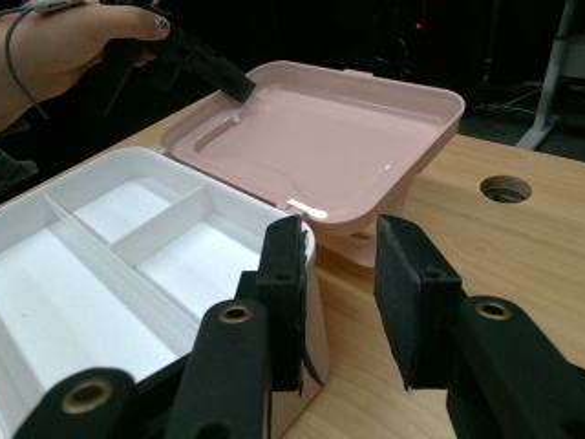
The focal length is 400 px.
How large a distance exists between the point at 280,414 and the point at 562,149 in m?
1.70

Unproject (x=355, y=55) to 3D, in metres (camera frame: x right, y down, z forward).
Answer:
(0.262, -0.676, 1.628)

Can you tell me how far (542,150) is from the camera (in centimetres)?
152.2

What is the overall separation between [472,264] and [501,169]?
0.16 meters

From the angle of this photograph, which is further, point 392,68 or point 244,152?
point 392,68

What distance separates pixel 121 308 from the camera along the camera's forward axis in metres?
0.23

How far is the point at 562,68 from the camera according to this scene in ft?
4.63

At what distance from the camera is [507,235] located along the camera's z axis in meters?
0.36

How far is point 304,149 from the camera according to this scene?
1.109 ft

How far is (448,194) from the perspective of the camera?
0.42 metres

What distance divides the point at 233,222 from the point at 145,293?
0.250ft

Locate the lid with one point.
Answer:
(331, 138)

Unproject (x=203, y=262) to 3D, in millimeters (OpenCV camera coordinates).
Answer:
(-55, 27, 248)

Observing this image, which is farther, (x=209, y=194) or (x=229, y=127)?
(x=229, y=127)

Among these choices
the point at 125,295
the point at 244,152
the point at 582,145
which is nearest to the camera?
the point at 125,295

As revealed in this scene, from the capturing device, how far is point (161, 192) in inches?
12.46

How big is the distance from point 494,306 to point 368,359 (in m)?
0.24

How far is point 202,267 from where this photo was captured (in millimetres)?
245
